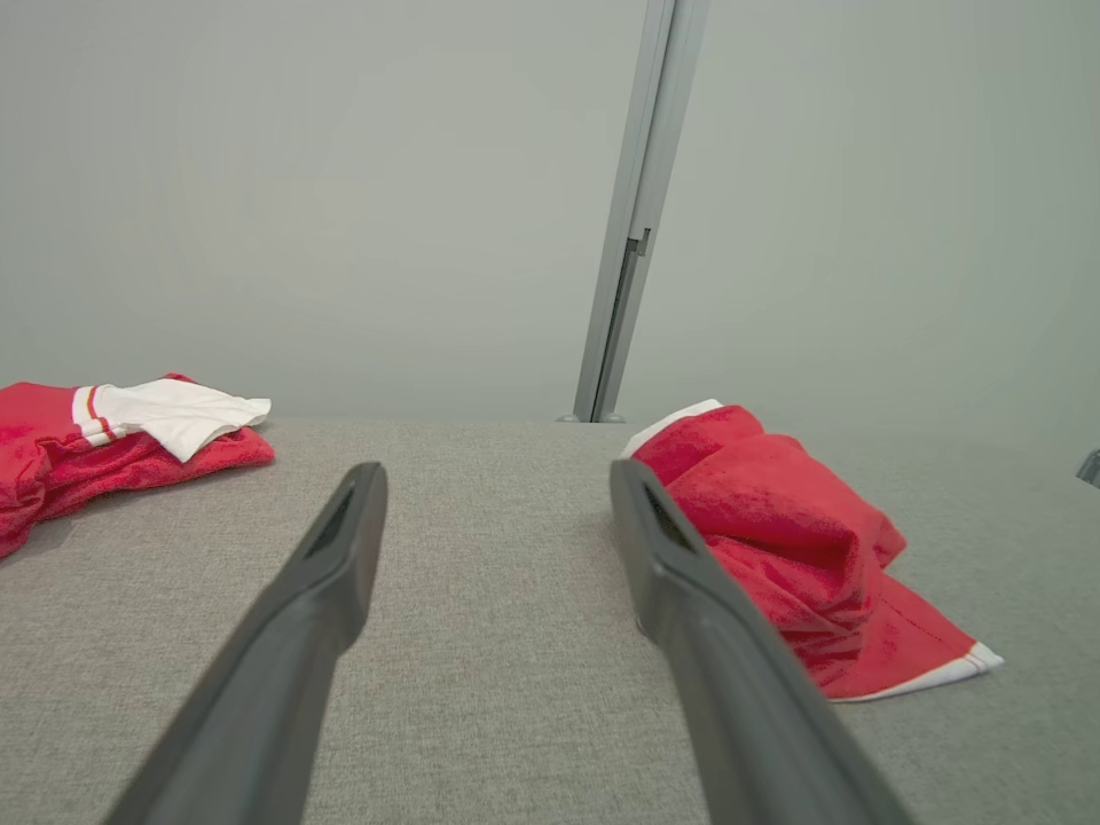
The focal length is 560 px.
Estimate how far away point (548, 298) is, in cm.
72.9
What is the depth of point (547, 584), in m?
0.292
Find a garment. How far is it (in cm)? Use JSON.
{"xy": [804, 542], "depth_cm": 21.8}
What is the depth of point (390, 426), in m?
0.454
